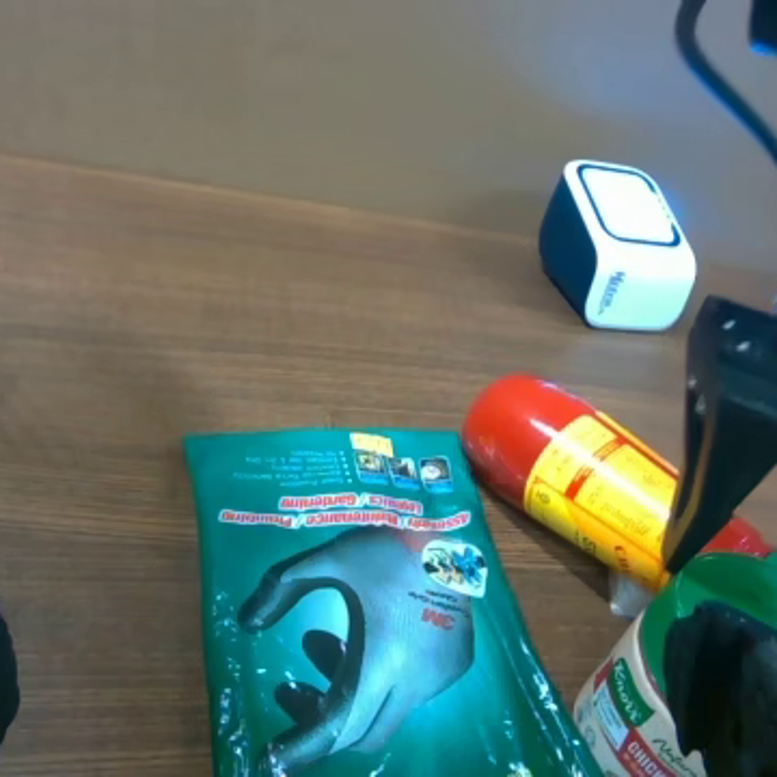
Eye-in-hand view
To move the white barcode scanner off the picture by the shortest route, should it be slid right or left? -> right
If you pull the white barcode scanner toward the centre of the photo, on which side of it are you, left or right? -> left
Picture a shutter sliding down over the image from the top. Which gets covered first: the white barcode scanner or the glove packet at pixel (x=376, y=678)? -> the white barcode scanner
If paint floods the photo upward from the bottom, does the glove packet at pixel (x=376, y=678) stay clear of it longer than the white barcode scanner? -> no
